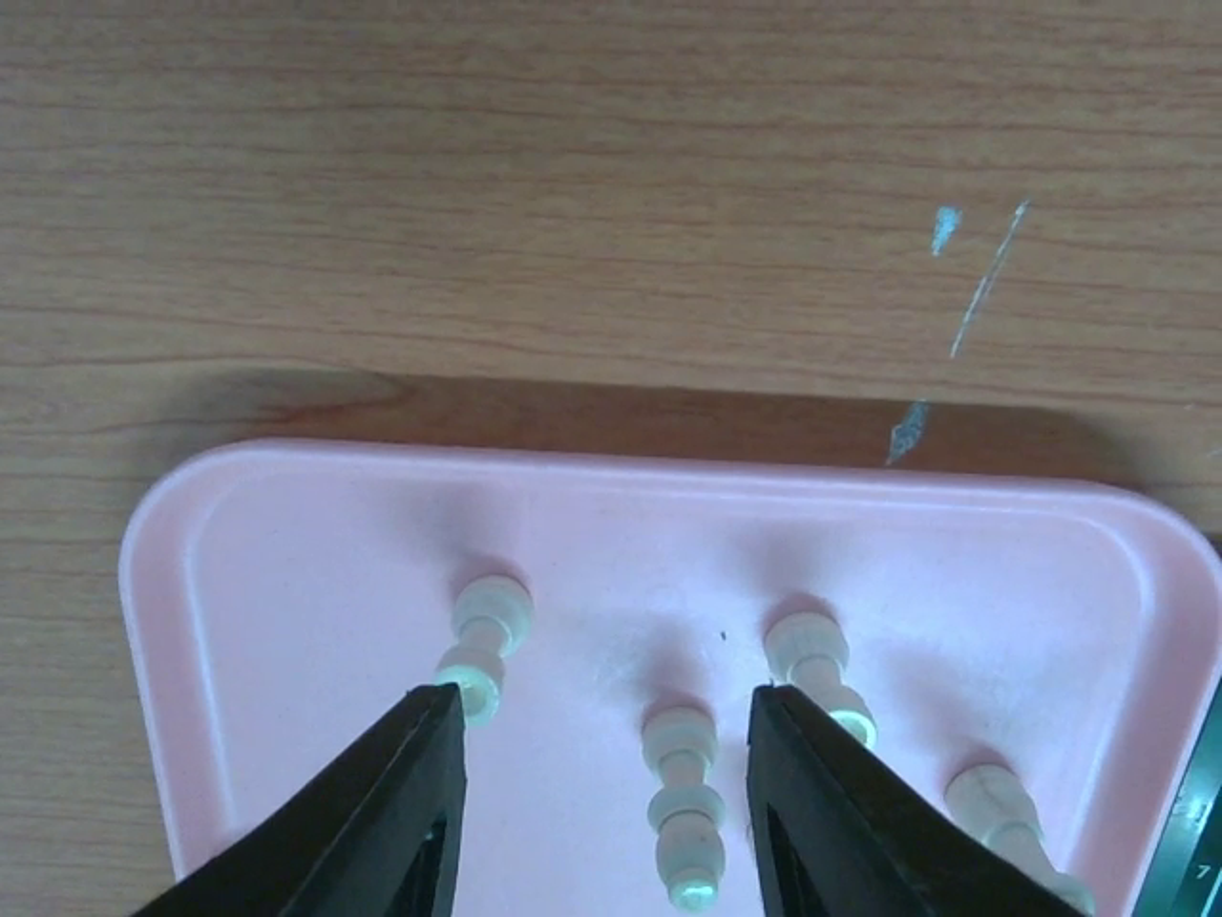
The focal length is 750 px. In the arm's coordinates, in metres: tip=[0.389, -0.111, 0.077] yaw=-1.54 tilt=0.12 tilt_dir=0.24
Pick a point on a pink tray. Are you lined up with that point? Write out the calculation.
Pink tray: at (1028, 621)
Where the gripper would land: (616, 535)
Error right in the picture ≈ 0.087 m
Error up in the picture ≈ -0.020 m
Picture right, in the arm's axes = (cos(yaw), sin(yaw)) = (cos(-1.54), sin(-1.54)) = (0.031, -1.000)
Picture up, in the arm's axes = (-sin(yaw), cos(yaw)) = (1.000, 0.031)
Move = error right · picture right + error up · picture up = 0.087 · (0.031, -1.000) + (-0.020) · (1.000, 0.031) = (-0.017, -0.088) m
Target = tip + move = (0.389, -0.111) + (-0.017, -0.088) = (0.372, -0.199) m
Distance to move = √((-0.017)² + (-0.088)²) = 0.090 m
Lined up (within 0.02 m)? 0.090 ≥ 0.02, so no
